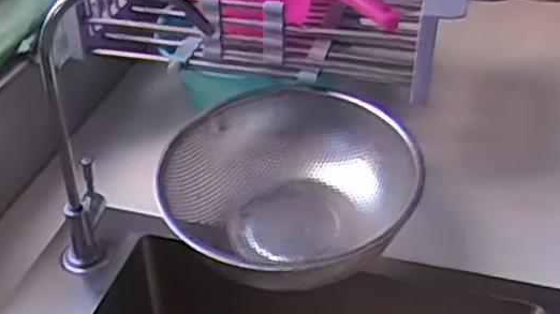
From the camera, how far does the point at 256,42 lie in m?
0.639

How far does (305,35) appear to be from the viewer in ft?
2.199

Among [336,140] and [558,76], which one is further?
[558,76]

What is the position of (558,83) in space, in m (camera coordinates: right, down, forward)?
(0.387, -0.103, 0.965)

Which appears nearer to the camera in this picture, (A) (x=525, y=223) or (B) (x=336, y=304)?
(B) (x=336, y=304)

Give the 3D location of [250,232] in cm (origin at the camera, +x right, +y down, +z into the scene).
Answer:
(-2.7, 6.8, 63.5)

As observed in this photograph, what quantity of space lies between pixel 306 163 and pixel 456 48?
0.359 metres

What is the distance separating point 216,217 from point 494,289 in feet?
0.817

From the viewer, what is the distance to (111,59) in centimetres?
69.9

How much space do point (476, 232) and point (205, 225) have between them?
28.9cm

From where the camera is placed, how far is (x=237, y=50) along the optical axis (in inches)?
25.74

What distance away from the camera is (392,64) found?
0.683 meters

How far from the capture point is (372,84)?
0.659 metres

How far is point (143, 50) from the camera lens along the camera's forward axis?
0.714 m

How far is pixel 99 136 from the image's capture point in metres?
0.748

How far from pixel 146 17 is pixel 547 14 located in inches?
24.24

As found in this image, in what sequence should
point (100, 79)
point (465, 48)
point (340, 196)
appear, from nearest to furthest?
1. point (340, 196)
2. point (100, 79)
3. point (465, 48)

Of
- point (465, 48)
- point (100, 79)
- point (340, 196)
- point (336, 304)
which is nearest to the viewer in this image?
point (336, 304)

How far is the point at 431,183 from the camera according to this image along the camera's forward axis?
68.7cm

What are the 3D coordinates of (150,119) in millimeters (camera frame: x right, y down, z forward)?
(-143, -42, 773)

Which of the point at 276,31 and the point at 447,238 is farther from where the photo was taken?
the point at 447,238

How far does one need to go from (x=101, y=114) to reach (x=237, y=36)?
0.191m

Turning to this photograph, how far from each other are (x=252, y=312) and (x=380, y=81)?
246 mm
